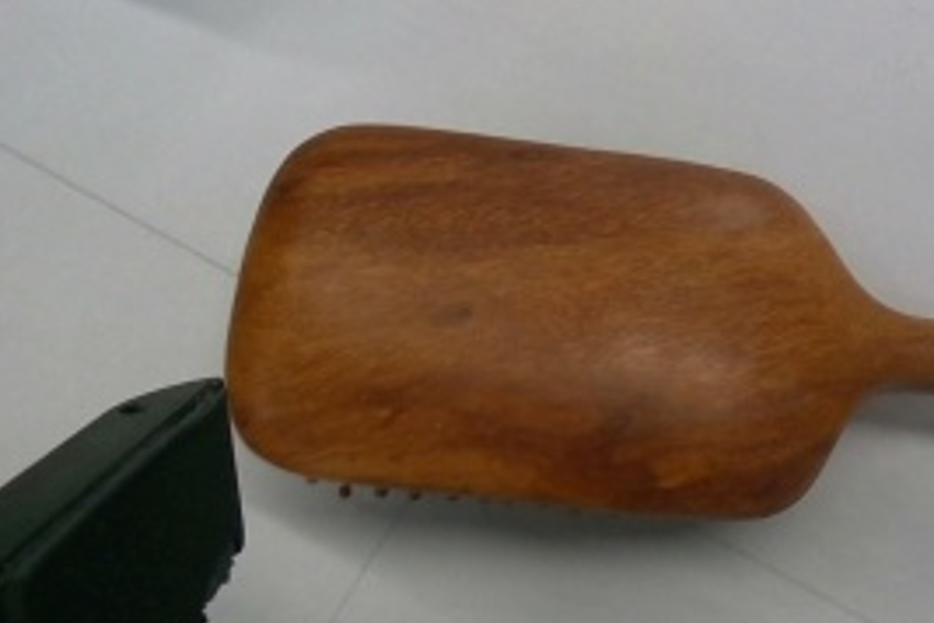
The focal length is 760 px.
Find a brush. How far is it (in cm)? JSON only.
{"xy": [550, 323], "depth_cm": 15.4}
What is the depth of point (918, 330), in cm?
16.7
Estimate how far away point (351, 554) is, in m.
0.189
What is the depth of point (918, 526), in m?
0.181
